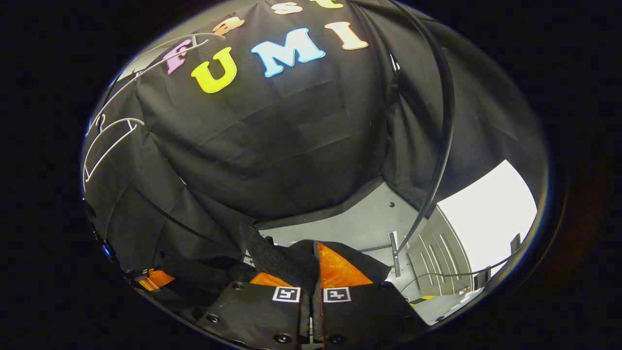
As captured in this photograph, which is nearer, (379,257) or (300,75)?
(300,75)

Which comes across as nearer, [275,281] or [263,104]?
[275,281]

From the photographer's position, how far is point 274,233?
1207mm

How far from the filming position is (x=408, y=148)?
875 mm

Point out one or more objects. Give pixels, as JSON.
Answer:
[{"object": "white hangers", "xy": [109, 141]}, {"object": "black rail", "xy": [444, 121]}, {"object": "garment", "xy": [277, 255]}]

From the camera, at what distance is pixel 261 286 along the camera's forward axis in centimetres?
6.6

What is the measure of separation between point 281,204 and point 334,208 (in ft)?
1.377

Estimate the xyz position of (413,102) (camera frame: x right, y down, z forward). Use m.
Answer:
(0.574, -0.488, 0.641)

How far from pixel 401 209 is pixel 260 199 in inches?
40.98

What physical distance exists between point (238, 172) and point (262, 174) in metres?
0.158

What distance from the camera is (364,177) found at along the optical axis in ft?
3.711

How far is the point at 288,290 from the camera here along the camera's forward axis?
64 millimetres

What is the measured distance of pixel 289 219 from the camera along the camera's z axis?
49.68 inches

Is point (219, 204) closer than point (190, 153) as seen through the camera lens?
No

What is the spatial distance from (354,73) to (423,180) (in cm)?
86.5

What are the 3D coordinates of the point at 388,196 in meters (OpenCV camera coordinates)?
(0.597, 0.158, 1.119)

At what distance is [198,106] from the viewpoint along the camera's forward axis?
2.141ft

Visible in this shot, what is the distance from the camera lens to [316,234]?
1099mm
